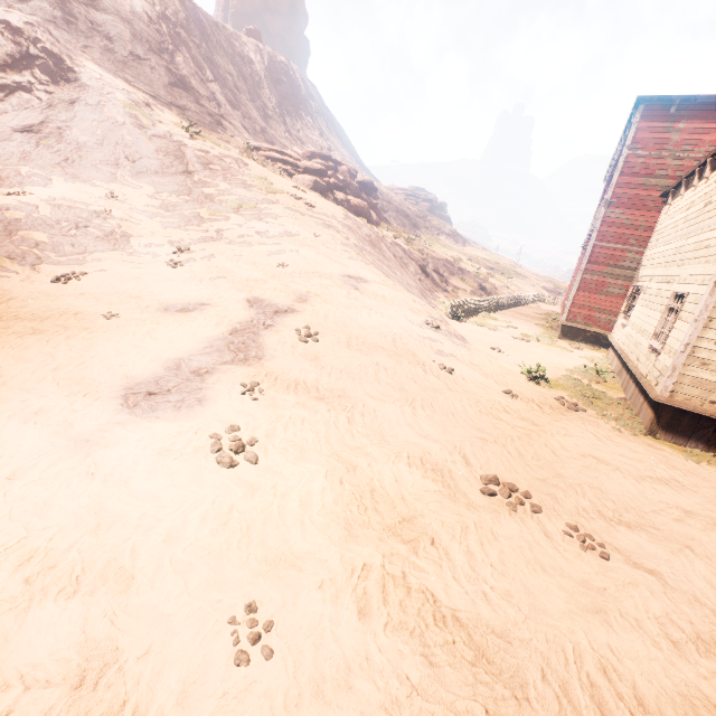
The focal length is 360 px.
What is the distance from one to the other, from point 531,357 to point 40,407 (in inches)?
570

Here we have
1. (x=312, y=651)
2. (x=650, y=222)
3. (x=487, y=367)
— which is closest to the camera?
(x=312, y=651)

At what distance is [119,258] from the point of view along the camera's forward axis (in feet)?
36.9

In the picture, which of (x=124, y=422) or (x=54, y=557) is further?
(x=124, y=422)

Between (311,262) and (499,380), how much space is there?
7506 mm

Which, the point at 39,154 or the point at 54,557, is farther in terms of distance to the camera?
the point at 39,154

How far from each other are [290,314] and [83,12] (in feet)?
108

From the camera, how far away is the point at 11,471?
3922 millimetres

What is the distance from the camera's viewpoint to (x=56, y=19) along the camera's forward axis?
23.1 m

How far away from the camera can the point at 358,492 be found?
457 centimetres

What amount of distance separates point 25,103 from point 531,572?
979 inches

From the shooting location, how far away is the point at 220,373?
6746 millimetres

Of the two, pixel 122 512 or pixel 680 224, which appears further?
pixel 680 224

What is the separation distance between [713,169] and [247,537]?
582 inches

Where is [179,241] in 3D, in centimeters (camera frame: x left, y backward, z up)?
(634, -1273, 416)

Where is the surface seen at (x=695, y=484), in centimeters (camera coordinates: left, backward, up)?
(-628, -666, -236)

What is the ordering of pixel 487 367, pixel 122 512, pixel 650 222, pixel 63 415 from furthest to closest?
pixel 650 222 → pixel 487 367 → pixel 63 415 → pixel 122 512

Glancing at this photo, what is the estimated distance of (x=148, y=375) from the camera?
6.31 metres

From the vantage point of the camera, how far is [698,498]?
20.5ft

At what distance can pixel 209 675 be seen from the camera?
255 centimetres

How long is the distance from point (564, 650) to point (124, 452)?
16.9 feet

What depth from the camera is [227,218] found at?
14.5 meters

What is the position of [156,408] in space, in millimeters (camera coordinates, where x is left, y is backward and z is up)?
(3069, -5441, -774)
